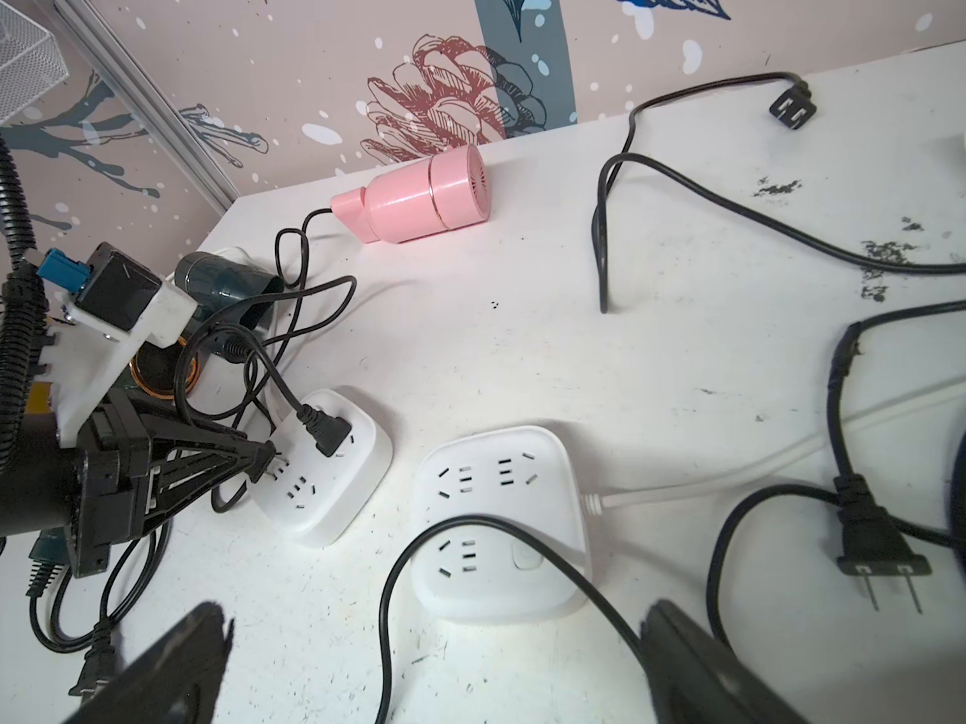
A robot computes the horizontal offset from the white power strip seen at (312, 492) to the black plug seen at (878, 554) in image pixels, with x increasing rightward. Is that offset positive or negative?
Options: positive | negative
positive

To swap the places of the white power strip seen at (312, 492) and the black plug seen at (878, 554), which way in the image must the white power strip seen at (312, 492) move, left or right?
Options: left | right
right

